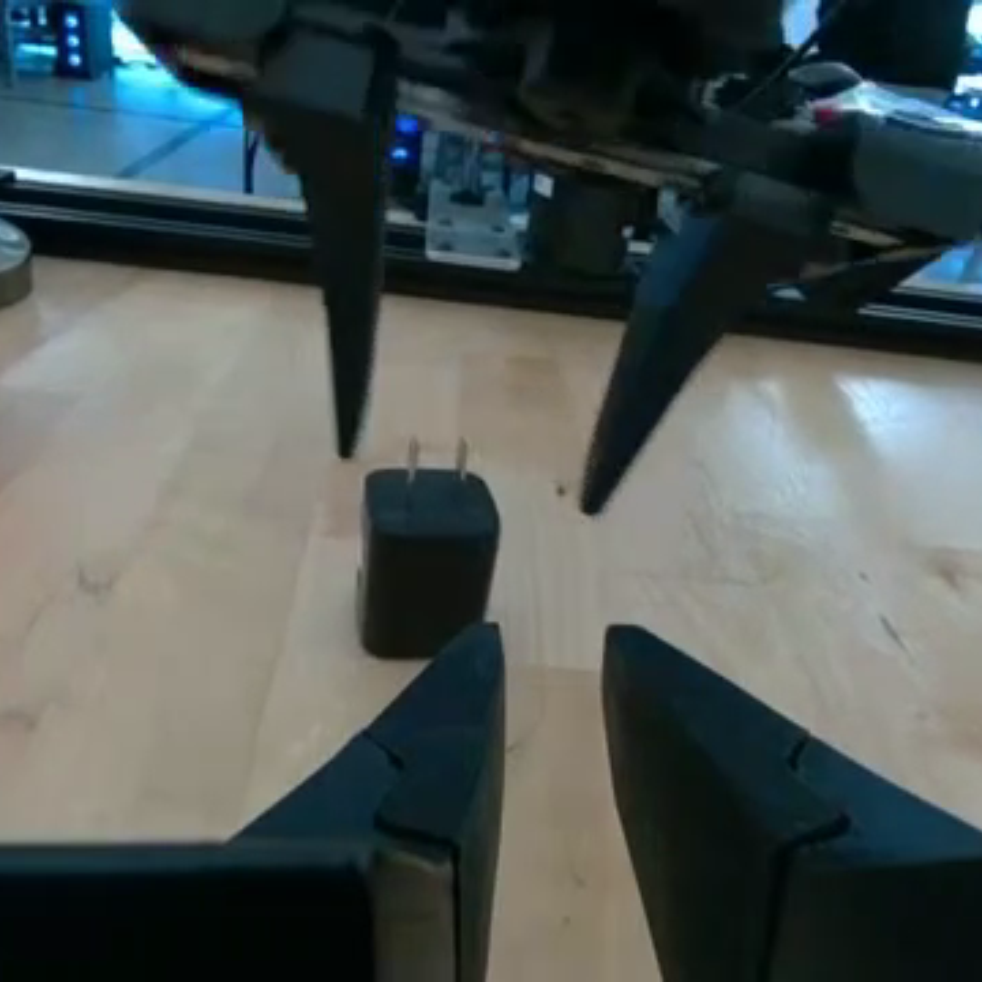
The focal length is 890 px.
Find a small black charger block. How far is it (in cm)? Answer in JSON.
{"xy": [435, 530], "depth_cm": 20.4}
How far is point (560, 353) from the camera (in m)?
0.423
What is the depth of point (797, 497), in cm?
32.5
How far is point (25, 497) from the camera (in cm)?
26.4
